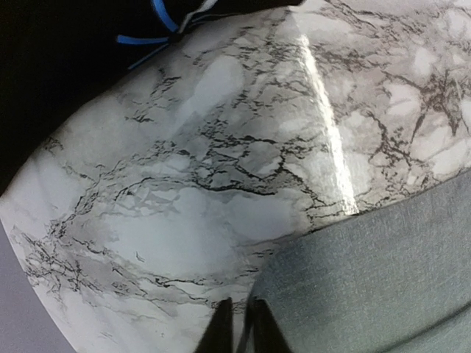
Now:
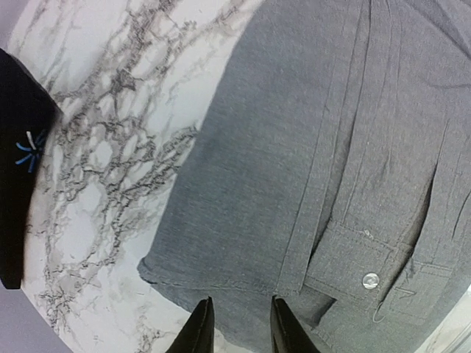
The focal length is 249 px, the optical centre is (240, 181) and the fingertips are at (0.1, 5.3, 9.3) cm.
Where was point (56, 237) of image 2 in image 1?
[117, 210]
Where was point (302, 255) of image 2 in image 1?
out of view
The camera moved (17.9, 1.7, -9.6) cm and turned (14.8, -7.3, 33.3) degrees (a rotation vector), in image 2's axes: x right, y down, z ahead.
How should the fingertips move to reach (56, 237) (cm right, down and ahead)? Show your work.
Match in image 1: (117, 210)
Lens distortion: too large to triangulate
Depth by eye ≈ 22.1 cm
Right of the camera ≈ -20.6 cm
Down from the camera ≈ 6.2 cm
From the fingertips = (right, down, depth) - fingertips = (-20.6, 6.2, 22.1) - (0.1, 5.3, 9.3) = (-20.7, 0.9, 12.8) cm
Would closing now pinch that exact spot? no
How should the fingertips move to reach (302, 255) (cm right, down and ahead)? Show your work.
Match in image 1: out of view, so can't triangulate
Depth by eye ≈ 16.4 cm
Right of the camera ≈ 4.3 cm
Down from the camera ≈ 5.1 cm
From the fingertips = (right, down, depth) - fingertips = (4.3, 5.1, 16.4) - (0.1, 5.3, 9.3) = (4.2, -0.2, 7.1) cm
Would closing now pinch that exact spot? no
